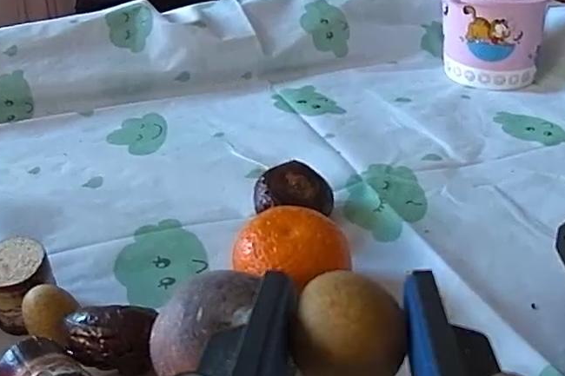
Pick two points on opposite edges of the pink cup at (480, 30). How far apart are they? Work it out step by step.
True span: about 8.7 cm
Endpoints: (442, 26), (542, 37)
Span in pixels = sqrt((542 - 442)^2 + (37 - 26)^2) = 101 px
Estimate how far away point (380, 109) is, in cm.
39.7
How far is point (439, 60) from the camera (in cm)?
50.0
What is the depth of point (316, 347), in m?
0.101
